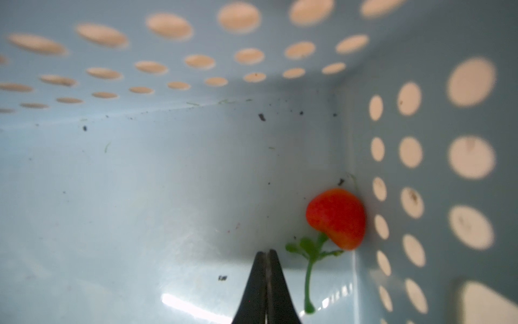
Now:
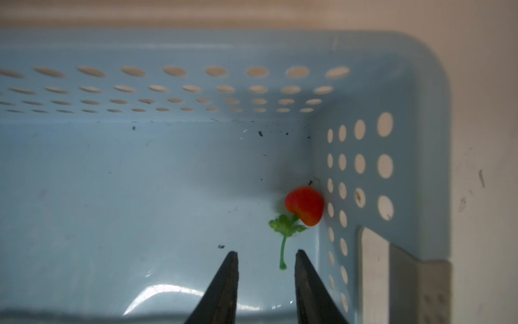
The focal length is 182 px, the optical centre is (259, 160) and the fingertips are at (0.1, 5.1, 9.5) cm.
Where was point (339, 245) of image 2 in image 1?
[403, 287]
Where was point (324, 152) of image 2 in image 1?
[359, 137]
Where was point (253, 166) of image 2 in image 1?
[255, 166]
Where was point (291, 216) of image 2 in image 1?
[317, 235]
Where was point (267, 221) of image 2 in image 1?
[283, 244]
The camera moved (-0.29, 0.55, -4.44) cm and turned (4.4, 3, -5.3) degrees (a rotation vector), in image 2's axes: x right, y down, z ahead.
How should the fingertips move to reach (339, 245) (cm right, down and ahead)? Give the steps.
Same point in image 1: (403, 287)
Lens distortion: small
Without the rotation = (403, 287) rotated by (-4.4, -3, 5.3) degrees = (383, 316)
Shift in y = 316 − 245 = 71 px
Pixels from centre = 316 − 160 = 156 px
Depth = (focal length × move down − pixels from centre × move ahead) ÷ shift = (182 × 0.55 − 156 × (-4.44)) ÷ 71 = (100.1 − (-692.64)) ÷ 71 = 792.74 ÷ 71 = 11.2 cm
Right of the camera ≈ 4.9 cm
Down from the camera ≈ 4.9 cm
Offset = (right, down, depth) − fingertips = (4.9, 4.9, 11.2) − (0.1, 5.1, 9.5) = (4.8, -0.2, 1.7) cm
Between the fingers? no
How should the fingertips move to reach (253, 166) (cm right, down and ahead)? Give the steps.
Same point in image 1: (255, 166)
Lens distortion: small
Without the rotation = (255, 166) rotated by (-4.4, -3, 5.3) degrees = (244, 179)
Shift in y = 179 − 166 = 13 px
Pixels from centre = 179 − 160 = 19 px
Depth = (focal length × move down − pixels from centre × move ahead) ÷ shift = (182 × 0.55 − 19 × (-4.44)) ÷ 13 = (100.1 − (-84.36)) ÷ 13 = 184.46 ÷ 13 = 14.2 cm
Right of the camera = (x − centre x) × depth ÷ focal length = (253 − 259) × 14.2 ÷ 182 = -0.5 cm
Down from the camera = (y − centre y) × depth ÷ focal length = (166 − 160) × 14.2 ÷ 182 = 0.5 cm
Offset = (right, down, depth) − fingertips = (-0.5, 0.5, 14.2) − (0.1, 5.1, 9.5) = (-0.6, -4.6, 4.7) cm
Between the fingers? no
